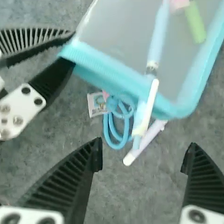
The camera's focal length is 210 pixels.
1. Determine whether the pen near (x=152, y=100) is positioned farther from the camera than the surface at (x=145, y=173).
no
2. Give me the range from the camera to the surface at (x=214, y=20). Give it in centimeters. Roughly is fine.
24 centimeters
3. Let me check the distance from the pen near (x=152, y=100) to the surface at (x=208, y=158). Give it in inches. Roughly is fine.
3 inches
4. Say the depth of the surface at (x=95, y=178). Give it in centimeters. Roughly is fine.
27 centimeters
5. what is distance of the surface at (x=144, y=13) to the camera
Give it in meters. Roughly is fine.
0.22 meters
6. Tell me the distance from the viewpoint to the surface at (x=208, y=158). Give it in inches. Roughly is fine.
4 inches
